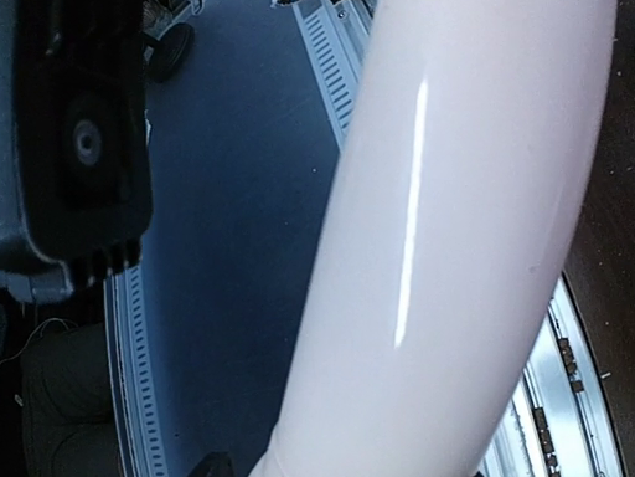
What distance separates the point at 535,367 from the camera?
0.793 ft

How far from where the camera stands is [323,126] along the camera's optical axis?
395 millimetres

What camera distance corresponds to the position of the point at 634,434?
189 millimetres

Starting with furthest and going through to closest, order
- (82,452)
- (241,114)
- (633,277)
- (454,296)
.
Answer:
(82,452) > (241,114) > (633,277) > (454,296)

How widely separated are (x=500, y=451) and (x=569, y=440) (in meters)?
0.048

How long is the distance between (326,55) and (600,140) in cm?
28.4

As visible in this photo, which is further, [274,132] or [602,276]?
[274,132]

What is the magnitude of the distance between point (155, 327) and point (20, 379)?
1.287 ft

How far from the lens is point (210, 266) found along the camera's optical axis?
452mm

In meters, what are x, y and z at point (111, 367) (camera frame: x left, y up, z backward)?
(0.309, -0.189, -0.557)

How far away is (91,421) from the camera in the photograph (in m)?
0.579

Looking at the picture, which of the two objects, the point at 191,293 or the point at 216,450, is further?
the point at 191,293

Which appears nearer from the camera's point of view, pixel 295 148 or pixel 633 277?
pixel 633 277

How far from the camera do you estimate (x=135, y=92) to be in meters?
0.064

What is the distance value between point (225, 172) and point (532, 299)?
0.451m

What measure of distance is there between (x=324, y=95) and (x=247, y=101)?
0.118 meters

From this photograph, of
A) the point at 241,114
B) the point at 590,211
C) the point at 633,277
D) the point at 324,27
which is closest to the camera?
the point at 633,277

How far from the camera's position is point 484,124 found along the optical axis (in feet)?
0.147

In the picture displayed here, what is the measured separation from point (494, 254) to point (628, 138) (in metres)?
0.274

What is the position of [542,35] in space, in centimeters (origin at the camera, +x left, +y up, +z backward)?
(-2.7, 2.5, -4.2)

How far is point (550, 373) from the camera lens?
234 millimetres

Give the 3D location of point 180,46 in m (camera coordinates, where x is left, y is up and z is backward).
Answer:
(0.220, 0.306, -0.602)

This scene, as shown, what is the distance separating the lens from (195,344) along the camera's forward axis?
1.447 ft
